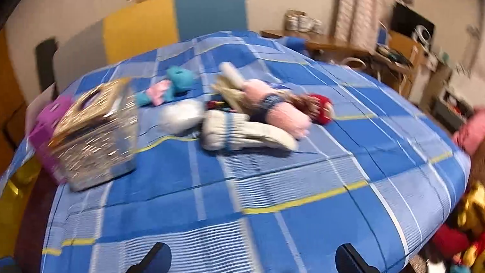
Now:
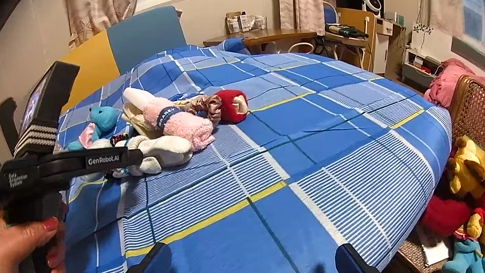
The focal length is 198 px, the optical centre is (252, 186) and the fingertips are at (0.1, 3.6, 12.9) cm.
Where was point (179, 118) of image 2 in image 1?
[285, 109]
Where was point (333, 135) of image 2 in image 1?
[393, 157]
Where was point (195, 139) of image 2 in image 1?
[299, 129]
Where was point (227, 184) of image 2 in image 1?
[327, 172]
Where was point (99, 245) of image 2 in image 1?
[204, 199]
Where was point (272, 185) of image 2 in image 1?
[359, 182]
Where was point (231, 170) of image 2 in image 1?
[329, 162]
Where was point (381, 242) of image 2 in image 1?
[419, 240]
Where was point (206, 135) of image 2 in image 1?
[306, 129]
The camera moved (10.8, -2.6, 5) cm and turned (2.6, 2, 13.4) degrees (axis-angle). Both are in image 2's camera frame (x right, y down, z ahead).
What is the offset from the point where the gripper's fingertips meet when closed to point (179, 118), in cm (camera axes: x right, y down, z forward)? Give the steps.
In image 1: (285, 109)
Lens distortion: too large to triangulate
Estimated depth ≈ 22.8 cm
Right of the camera ≈ -9.2 cm
Down from the camera ≈ -8.6 cm
From the fingertips = (right, down, depth) - fingertips = (-9.2, -8.6, 22.8) - (0.1, 3.6, 12.9) = (-9.3, -12.2, 9.9) cm
Between the fingers? no
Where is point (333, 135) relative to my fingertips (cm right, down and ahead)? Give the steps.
In image 1: (393, 157)
Lens distortion: too large to triangulate
Estimated depth ≈ 22.4 cm
Right of the camera ≈ 10.0 cm
Down from the camera ≈ -6.3 cm
From the fingertips = (right, down, depth) - fingertips = (10.0, -6.3, 22.4) - (0.1, 3.6, 12.9) = (9.9, -9.9, 9.5) cm
Between the fingers? no
